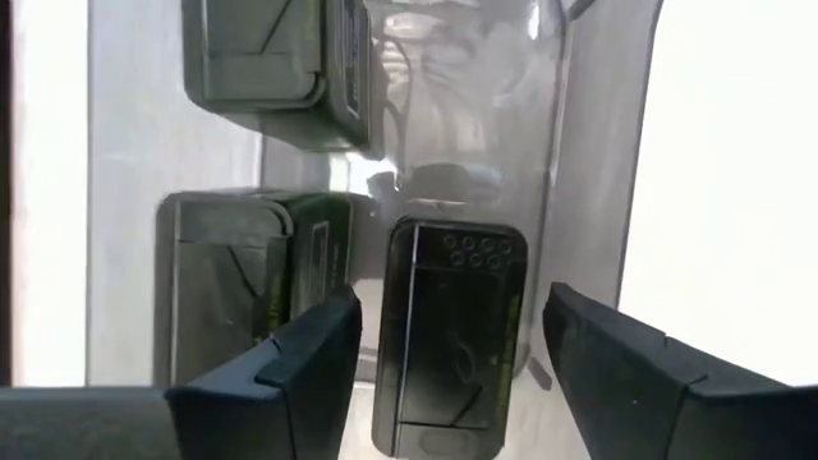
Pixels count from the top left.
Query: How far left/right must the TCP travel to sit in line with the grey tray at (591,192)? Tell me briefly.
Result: Estimate: 62 millimeters right.
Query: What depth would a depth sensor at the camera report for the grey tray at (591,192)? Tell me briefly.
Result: 166 millimeters from the camera.
